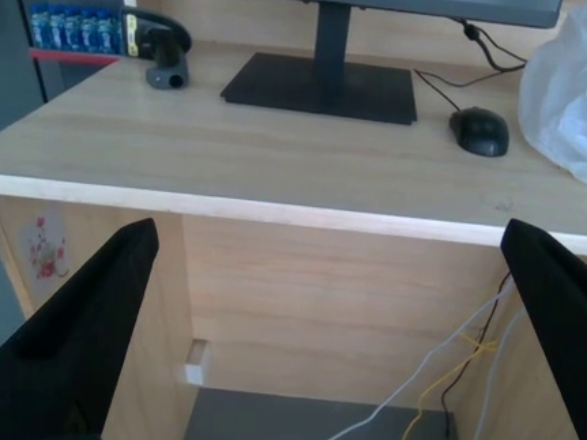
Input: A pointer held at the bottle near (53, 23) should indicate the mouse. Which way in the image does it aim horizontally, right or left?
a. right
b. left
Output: a
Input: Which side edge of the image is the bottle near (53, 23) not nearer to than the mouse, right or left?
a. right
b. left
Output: a
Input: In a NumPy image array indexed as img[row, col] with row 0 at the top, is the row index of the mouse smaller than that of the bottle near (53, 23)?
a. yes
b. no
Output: b
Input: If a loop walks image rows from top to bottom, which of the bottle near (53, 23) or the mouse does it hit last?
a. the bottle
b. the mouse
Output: b
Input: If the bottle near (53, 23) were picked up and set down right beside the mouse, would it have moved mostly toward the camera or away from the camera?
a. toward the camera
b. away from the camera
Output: a
